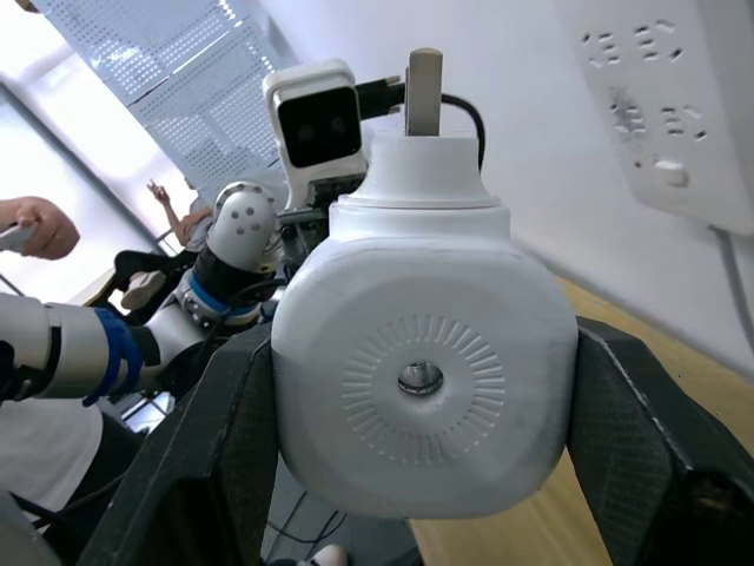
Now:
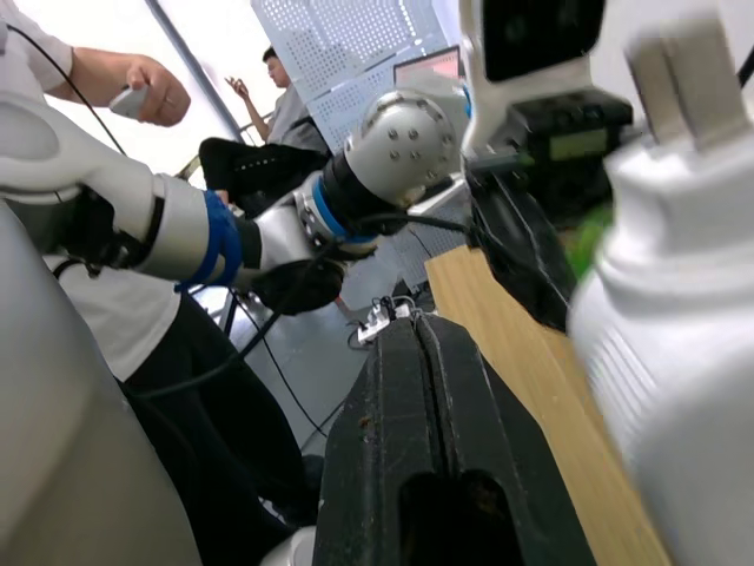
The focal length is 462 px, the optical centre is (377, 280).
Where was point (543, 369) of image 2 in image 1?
hidden
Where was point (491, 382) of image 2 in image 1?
on the gripper
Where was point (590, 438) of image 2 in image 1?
hidden
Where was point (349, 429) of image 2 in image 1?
on the gripper
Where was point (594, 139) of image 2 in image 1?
hidden
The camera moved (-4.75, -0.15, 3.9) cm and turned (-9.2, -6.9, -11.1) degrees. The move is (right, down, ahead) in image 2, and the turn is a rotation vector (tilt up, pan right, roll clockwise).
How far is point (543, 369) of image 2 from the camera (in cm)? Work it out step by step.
In image 1: hidden, so can't triangulate
Depth ~ 44.2 cm
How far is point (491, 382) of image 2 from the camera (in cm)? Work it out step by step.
In image 1: it moves with the camera, so can't triangulate
Depth ~ 7.6 cm
